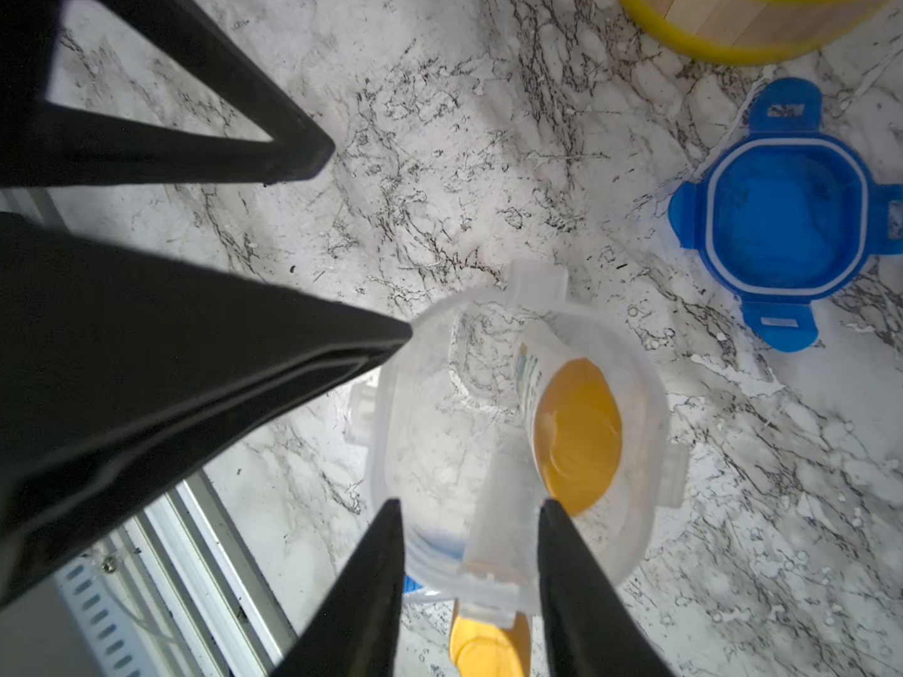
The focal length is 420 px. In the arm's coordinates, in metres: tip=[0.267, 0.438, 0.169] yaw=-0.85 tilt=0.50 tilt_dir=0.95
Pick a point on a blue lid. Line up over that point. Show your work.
Blue lid: at (788, 215)
Spot straight below the gripper: (507, 387)
Offset right in the image ≈ 0.149 m
Offset up in the image ≈ 0.091 m
Image right, in the arm's axes = (cos(yaw), sin(yaw)) = (cos(-0.85), sin(-0.85)) = (0.660, -0.751)
Image up, in the arm's axes = (-sin(yaw), cos(yaw)) = (0.751, 0.660)
Move = offset right × image right + offset up × image up = 0.149 × (0.660, -0.751) + 0.091 × (0.751, 0.660) = (0.167, -0.052) m
New position = tip + move = (0.267, 0.438) + (0.167, -0.052) = (0.434, 0.386) m
Length of the move = √(0.167² + (-0.052)²) = 0.175 m
Lined up before moving (within 0.02 m)? 0.175 ≥ 0.02, so no
